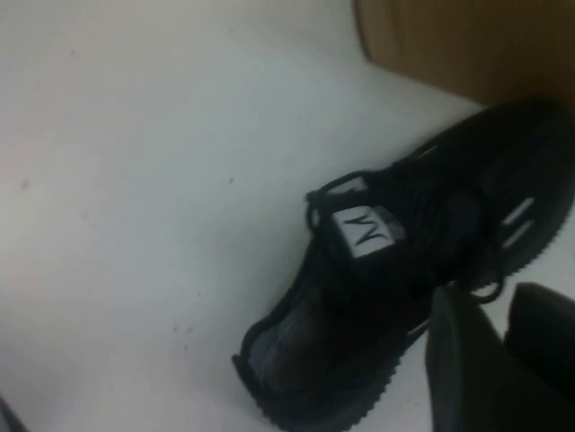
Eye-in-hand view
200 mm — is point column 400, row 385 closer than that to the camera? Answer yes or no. No.
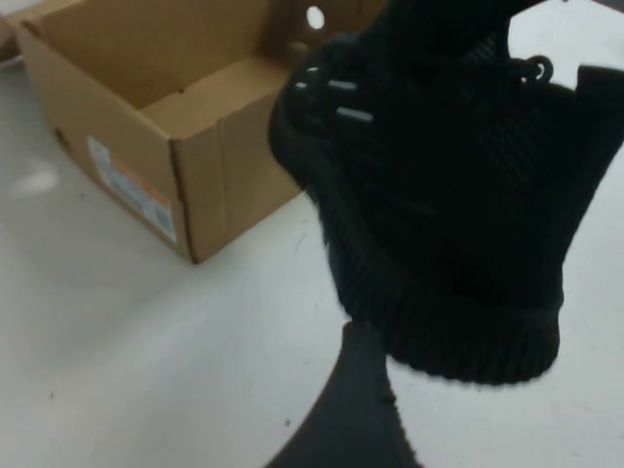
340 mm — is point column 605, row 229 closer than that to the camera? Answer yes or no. No.
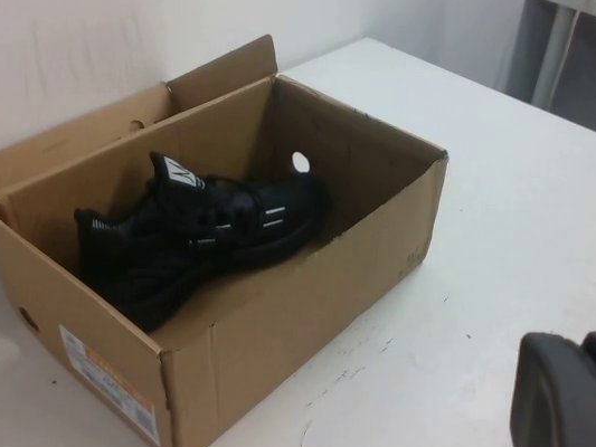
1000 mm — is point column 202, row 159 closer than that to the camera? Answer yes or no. Yes.
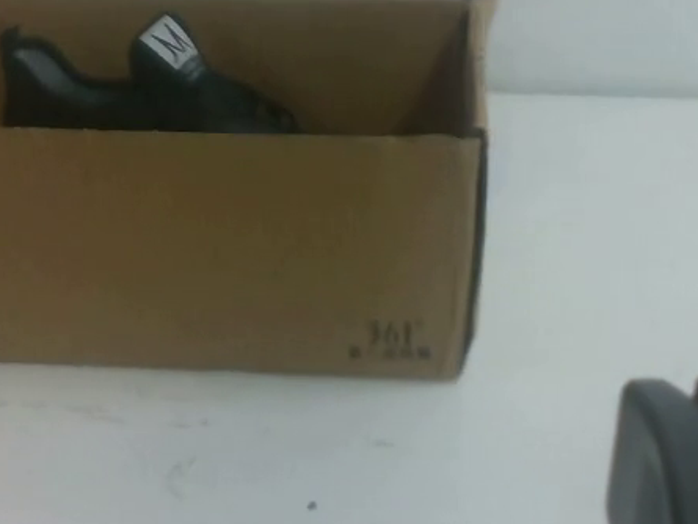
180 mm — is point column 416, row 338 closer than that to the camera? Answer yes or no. No.
